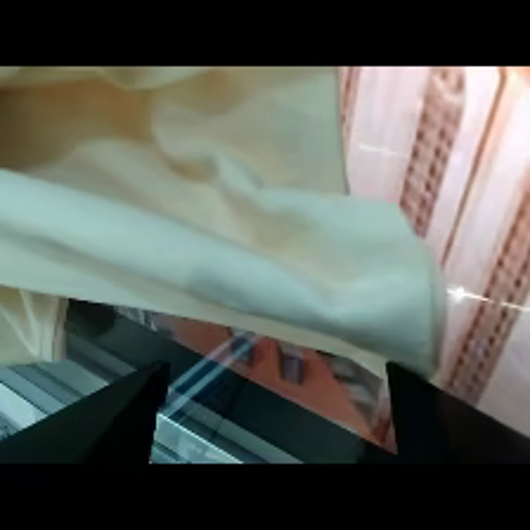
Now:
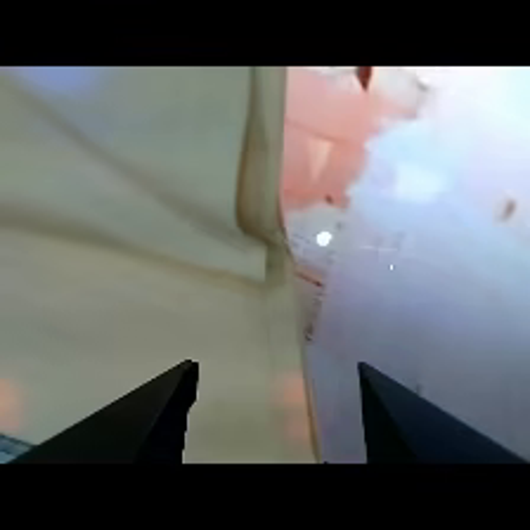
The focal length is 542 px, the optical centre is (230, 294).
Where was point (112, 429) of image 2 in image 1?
on the gripper
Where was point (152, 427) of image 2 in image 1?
on the gripper
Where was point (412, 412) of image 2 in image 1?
on the gripper
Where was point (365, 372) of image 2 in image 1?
on the gripper
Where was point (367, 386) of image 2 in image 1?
on the gripper
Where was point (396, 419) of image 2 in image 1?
on the gripper
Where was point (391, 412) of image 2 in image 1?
on the gripper
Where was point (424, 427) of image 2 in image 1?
on the gripper
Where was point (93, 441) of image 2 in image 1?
on the gripper
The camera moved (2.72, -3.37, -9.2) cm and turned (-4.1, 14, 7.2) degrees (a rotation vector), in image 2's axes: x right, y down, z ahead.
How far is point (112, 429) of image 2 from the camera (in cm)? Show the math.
Same point in image 1: it moves with the camera, so can't triangulate
Depth ≈ 11.6 cm
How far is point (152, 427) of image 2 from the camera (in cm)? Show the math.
Same point in image 1: it moves with the camera, so can't triangulate
Depth ≈ 12.5 cm
